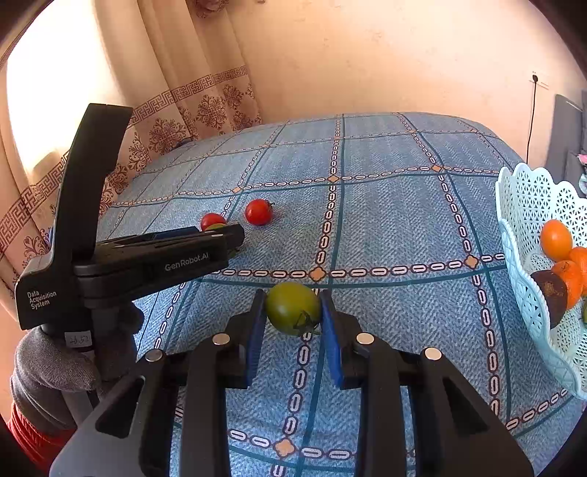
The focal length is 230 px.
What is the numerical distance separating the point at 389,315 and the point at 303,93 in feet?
3.539

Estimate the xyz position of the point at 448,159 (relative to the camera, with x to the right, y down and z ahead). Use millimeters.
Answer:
(196, -102, 219)

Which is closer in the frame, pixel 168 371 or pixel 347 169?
pixel 168 371

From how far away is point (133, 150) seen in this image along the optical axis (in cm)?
45.6

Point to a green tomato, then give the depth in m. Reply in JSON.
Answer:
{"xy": [292, 307], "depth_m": 0.104}

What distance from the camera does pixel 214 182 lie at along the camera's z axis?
0.318 m

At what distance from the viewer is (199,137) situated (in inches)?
27.42

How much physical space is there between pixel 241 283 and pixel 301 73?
1.041 meters

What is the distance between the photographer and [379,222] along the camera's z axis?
191 mm

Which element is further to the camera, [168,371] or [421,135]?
[421,135]

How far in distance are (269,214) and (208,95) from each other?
70.0cm

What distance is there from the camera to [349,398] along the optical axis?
104 mm

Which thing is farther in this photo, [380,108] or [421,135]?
[380,108]

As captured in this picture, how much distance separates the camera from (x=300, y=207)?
23.4 centimetres

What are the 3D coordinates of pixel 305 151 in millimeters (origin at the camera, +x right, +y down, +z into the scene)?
(21, -132, 316)

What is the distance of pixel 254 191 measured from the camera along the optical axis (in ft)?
0.897

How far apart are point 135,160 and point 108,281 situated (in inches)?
22.65

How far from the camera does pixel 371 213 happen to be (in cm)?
20.0

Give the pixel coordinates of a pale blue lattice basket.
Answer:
[528,279]
